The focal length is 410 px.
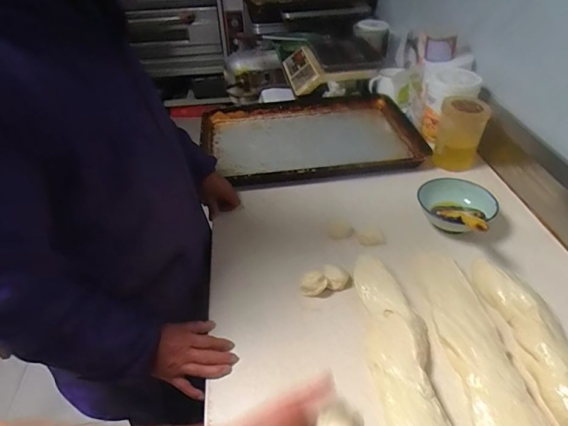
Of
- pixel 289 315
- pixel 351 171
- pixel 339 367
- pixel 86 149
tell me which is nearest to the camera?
pixel 86 149

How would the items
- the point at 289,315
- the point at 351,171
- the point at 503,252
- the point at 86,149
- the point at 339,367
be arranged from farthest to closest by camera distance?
the point at 351,171 > the point at 503,252 > the point at 289,315 > the point at 339,367 > the point at 86,149

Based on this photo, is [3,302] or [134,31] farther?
[134,31]

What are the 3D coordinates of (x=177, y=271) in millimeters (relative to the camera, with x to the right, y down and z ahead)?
(-202, 111, 782)

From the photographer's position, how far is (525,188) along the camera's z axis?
96.6cm

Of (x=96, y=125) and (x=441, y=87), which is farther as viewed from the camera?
(x=441, y=87)

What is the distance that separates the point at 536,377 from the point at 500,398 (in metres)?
0.083

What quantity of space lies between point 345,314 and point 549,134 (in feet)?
2.104

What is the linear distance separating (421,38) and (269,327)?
1.117 metres

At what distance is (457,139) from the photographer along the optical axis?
1016mm

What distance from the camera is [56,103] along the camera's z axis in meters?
0.493

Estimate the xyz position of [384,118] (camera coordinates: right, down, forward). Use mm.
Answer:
(315, -294, 1283)

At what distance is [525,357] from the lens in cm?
64.2

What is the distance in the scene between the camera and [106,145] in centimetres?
58.0

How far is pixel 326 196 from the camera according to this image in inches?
39.16

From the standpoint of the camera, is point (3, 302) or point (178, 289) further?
point (178, 289)

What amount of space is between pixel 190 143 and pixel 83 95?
382 mm

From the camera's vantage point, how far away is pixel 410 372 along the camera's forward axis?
608 millimetres

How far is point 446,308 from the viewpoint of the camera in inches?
27.88

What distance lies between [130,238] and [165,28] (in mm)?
2040

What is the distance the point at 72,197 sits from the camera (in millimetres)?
634

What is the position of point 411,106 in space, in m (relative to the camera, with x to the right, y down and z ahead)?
(0.374, -0.314, 1.205)

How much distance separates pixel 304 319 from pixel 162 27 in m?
2.173
